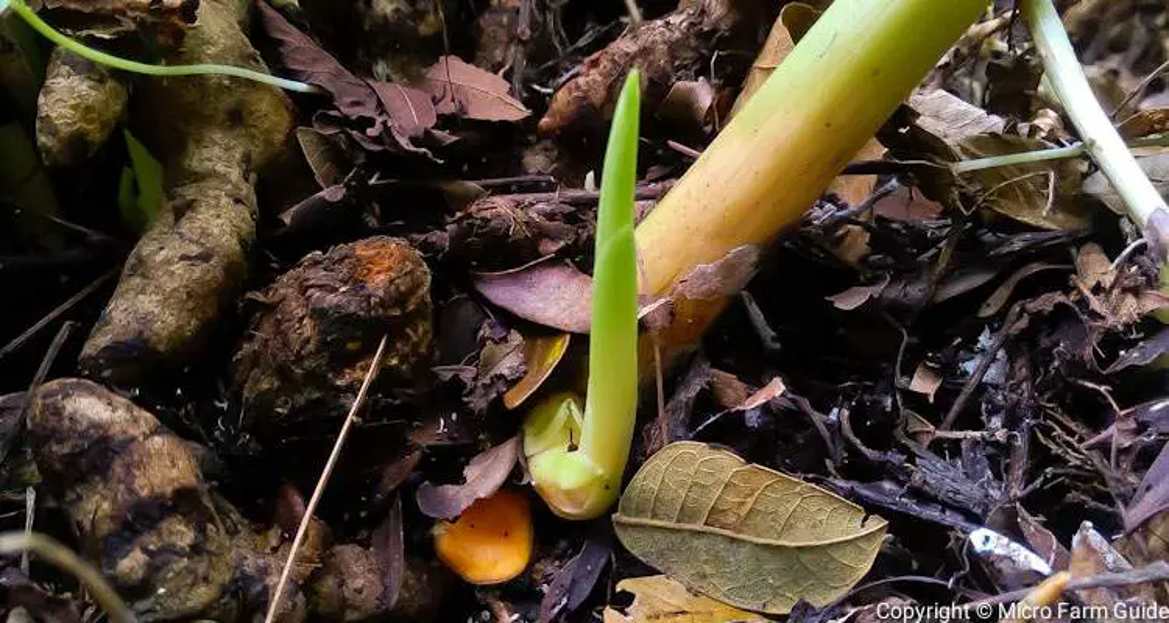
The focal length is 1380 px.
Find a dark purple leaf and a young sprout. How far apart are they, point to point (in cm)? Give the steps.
Dark purple leaf: at (543, 295), depth ~ 23.9 cm
Young sprout: at (611, 387), depth ~ 20.9 cm
Offset in the image plane ~ 1.8 cm
Depth offset = 23.9 - 20.9 = 3.0 cm
Distance = sqrt(offset in the image plane**2 + depth offset**2) = sqrt(1.8**2 + 3.0**2) = 3.5 cm
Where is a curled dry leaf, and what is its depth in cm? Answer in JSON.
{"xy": [744, 531], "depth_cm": 21.6}
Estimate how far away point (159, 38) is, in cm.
24.4
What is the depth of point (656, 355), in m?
0.231
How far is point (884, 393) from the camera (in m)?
0.239
